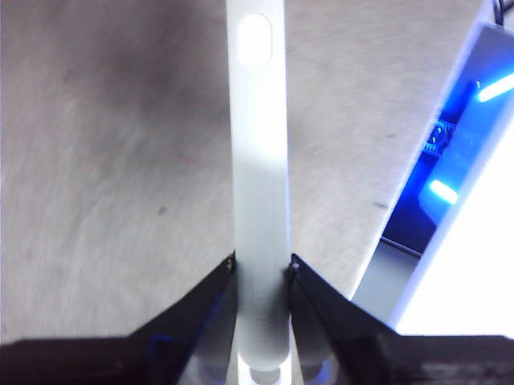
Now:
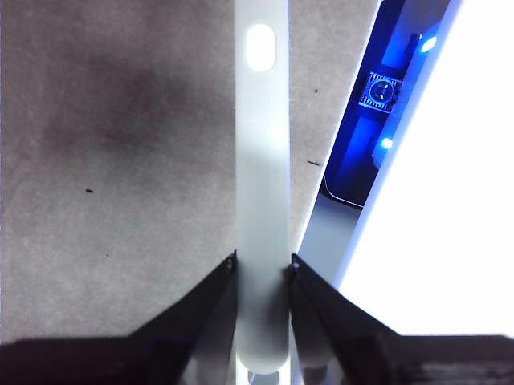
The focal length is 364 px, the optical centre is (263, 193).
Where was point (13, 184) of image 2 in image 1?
[96, 197]
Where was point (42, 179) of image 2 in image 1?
[123, 196]
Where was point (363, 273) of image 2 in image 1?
[420, 321]
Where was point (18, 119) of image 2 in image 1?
[110, 141]
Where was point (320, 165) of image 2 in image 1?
[385, 208]
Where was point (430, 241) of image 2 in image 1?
[493, 296]
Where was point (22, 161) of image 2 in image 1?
[108, 178]
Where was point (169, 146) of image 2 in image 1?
hidden
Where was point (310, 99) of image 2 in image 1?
[382, 145]
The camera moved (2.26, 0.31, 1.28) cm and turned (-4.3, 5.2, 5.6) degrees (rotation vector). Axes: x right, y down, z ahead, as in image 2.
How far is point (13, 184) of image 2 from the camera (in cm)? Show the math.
Same point in image 1: (96, 197)
Lens distortion: small
Corrected for the turn = (96, 197) rotated by (4.3, -5.2, -5.6) degrees = (54, 188)
Parallax in x = 54 - 13 = 41 px
Pixels from centre = 54 - 263 = -209 px
Depth = (focal length · move right - pixels from centre · move ahead) / parallax = (364 · 2.26 - (-209) · 1.28) / 41 = (822.64 - (-267.52)) / 41 = 1090.16 / 41 = 26.6 cm
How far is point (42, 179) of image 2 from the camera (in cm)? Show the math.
Same point in image 1: (123, 196)
Lens distortion: small
Corrected for the turn = (123, 196) rotated by (4.3, -5.2, -5.6) degrees = (83, 184)
Parallax in x = 83 - 42 = 41 px
Pixels from centre = 83 - 263 = -180 px
Depth = (focal length · move right - pixels from centre · move ahead) / parallax = (364 · 2.26 - (-180) · 1.28) / 41 = (822.64 - (-230.4)) / 41 = 1053.04 / 41 = 25.7 cm
